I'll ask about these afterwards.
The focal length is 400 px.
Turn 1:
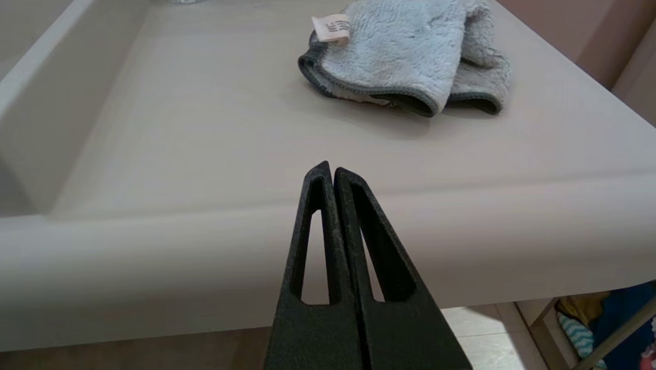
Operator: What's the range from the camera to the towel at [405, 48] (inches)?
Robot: 10.5
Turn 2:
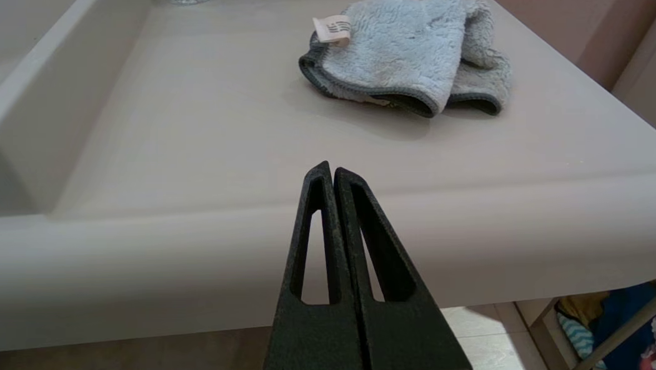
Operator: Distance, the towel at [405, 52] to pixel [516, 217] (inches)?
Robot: 4.9
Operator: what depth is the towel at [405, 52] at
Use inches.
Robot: 10.5
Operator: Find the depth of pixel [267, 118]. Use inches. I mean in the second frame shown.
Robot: 10.9
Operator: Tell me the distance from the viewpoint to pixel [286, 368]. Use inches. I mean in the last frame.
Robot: 2.7
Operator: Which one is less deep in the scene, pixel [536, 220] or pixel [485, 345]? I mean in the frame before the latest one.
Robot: pixel [536, 220]
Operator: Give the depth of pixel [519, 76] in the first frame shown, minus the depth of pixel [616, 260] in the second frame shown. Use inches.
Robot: 3.5
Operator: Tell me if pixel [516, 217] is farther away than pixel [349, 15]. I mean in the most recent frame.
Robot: no
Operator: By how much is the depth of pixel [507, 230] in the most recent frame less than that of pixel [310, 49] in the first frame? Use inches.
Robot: 2.6
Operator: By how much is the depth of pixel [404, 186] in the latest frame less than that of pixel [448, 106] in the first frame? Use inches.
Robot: 2.4
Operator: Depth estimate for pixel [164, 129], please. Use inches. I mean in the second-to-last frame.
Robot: 10.4
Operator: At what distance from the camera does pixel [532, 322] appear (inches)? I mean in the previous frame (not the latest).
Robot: 41.2
